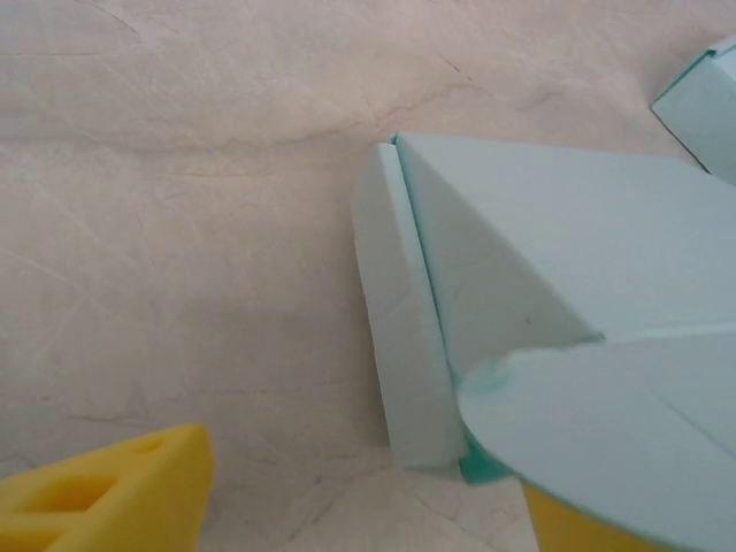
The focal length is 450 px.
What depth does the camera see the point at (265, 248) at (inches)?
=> 7.1 in
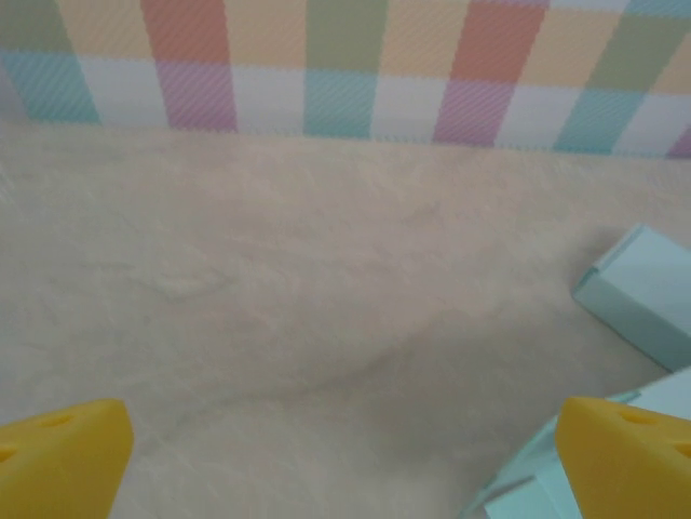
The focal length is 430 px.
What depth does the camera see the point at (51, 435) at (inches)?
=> 2.9 in
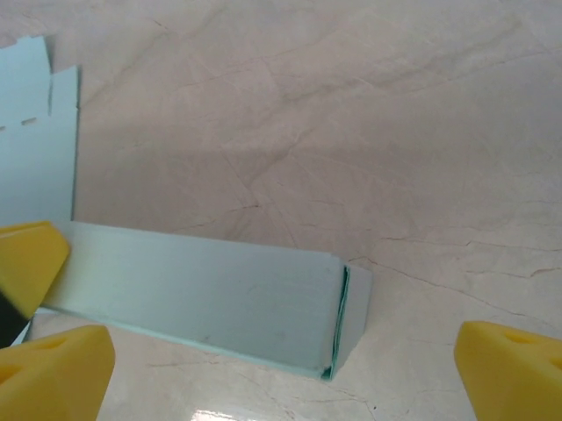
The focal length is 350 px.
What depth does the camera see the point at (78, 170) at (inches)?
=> 12.4 in
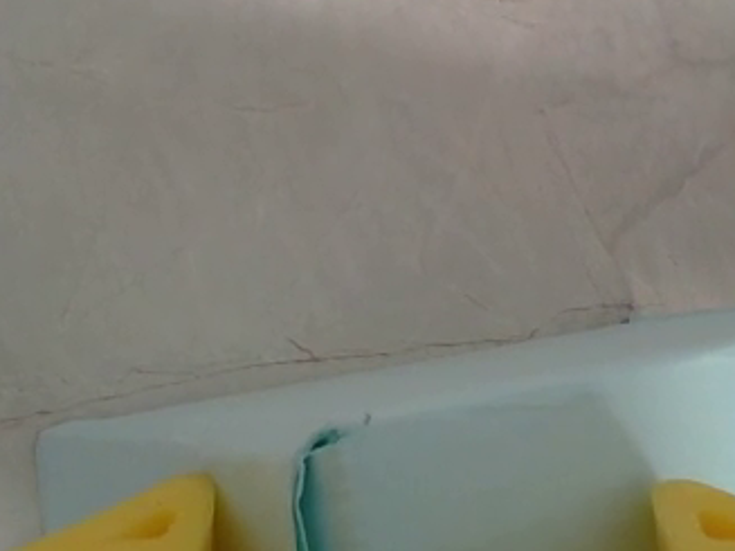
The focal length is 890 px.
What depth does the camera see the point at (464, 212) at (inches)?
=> 8.3 in
